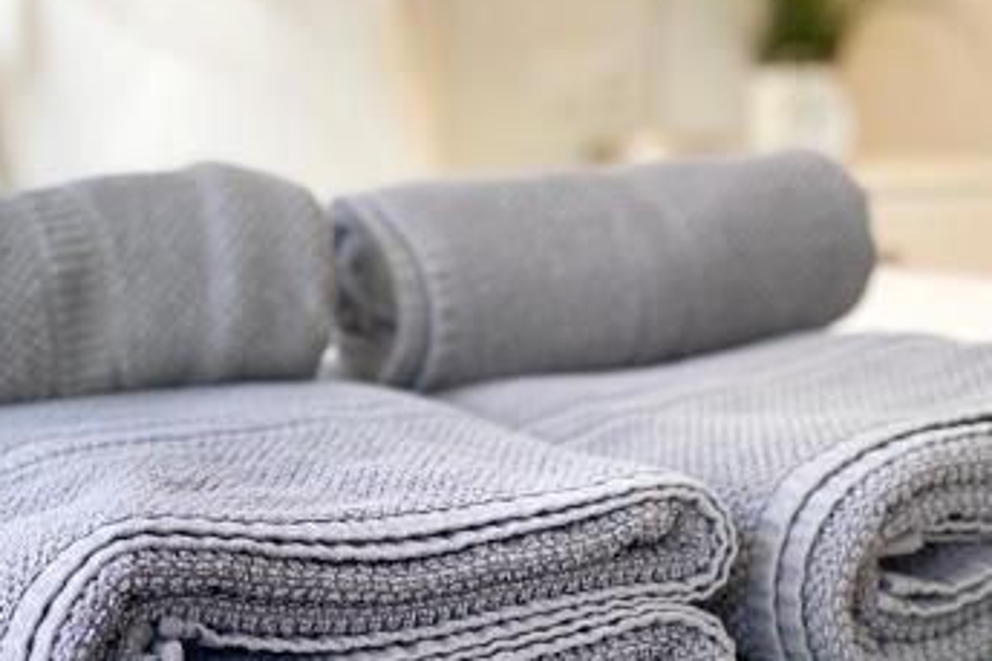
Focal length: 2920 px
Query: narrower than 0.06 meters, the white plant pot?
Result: no
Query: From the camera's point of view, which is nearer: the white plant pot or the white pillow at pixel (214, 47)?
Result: the white pillow
